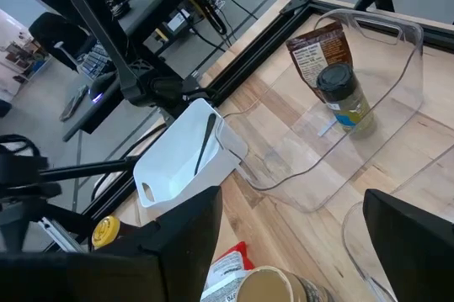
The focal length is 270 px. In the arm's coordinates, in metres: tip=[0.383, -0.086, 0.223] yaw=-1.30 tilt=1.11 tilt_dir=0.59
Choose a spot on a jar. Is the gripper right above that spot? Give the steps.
Jar: at (344, 96)
Going straight down, the gripper lands at: (406, 295)
Error right in the picture ≈ 0.005 m (as if seen from straight overhead; perspective puts the point's pixel left of the landing spot)
Error up in the picture ≈ 0.196 m
Picture right, in the arm's axes = (cos(yaw), sin(yaw)) = (cos(-1.30), sin(-1.30)) = (0.267, -0.964)
Picture up, in the arm's axes = (-sin(yaw), cos(yaw)) = (0.964, 0.267)
Move = error right * picture right + error up * picture up = 0.005 * (0.267, -0.964) + 0.196 * (0.964, 0.267) = (0.190, 0.048) m
New position = tip + move = (0.383, -0.086) + (0.190, 0.048) = (0.573, -0.038) m
Distance to move = sqrt(0.190^2 + 0.048^2) = 0.196 m
Lined up (within 0.02 m)? 0.196 >= 0.02, so no
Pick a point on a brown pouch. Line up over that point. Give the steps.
Brown pouch: at (312, 50)
Going straight down, the gripper lands at: (406, 295)
Error right in the picture ≈ -0.018 m
Error up in the picture ≈ 0.284 m
Picture right, in the arm's axes = (cos(yaw), sin(yaw)) = (cos(-1.30), sin(-1.30)) = (0.267, -0.964)
Picture up, in the arm's axes = (-sin(yaw), cos(yaw)) = (0.964, 0.267)
Move = error right * picture right + error up * picture up = -0.018 * (0.267, -0.964) + 0.284 * (0.964, 0.267) = (0.269, 0.093) m
New position = tip + move = (0.383, -0.086) + (0.269, 0.093) = (0.652, 0.007) m
Distance to move = sqrt(0.269^2 + 0.093^2) = 0.285 m
Lined up already (within 0.02 m)? 0.285 >= 0.02, so no
